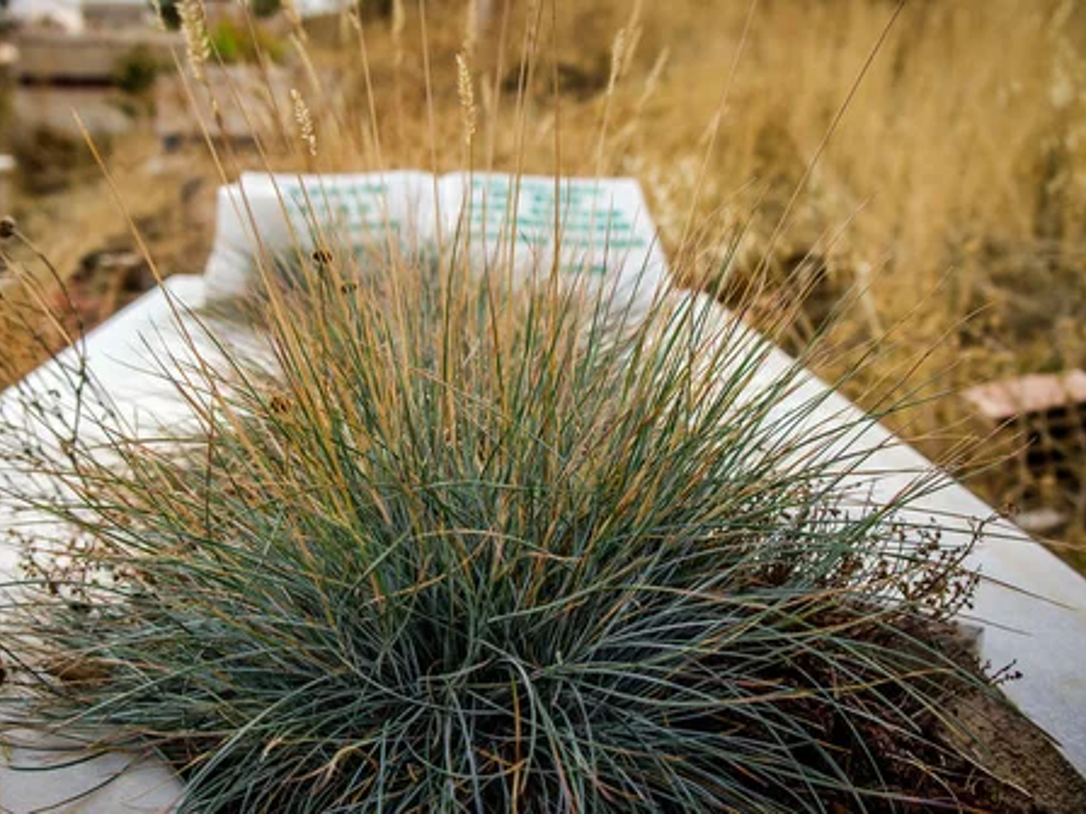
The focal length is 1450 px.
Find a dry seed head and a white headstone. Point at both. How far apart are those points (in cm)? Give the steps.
Dry seed head: pixel (466, 100), depth ≈ 106.4 cm
White headstone: pixel (444, 216), depth ≈ 178.8 cm
Difference in the image plane ≈ 2.5 cm
Depth difference = 178.8 - 106.4 = 72.4 cm
Total distance = √(difference in the image plane² + depth difference²) = √(2.5² + 72.4²) = 72.4 cm
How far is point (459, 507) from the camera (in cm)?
111.1
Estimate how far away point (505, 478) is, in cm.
111.0
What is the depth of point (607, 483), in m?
1.108
